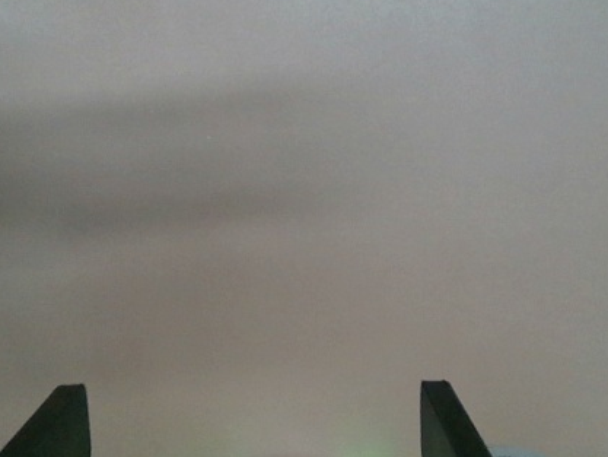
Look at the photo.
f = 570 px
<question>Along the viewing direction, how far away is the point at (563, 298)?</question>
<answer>It's about 662 mm away.</answer>
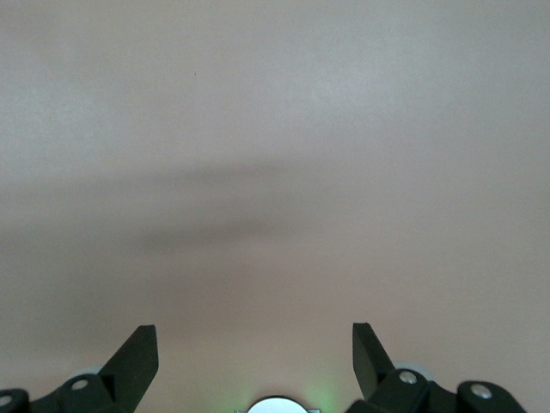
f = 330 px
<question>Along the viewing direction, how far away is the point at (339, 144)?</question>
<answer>It's about 579 mm away.</answer>
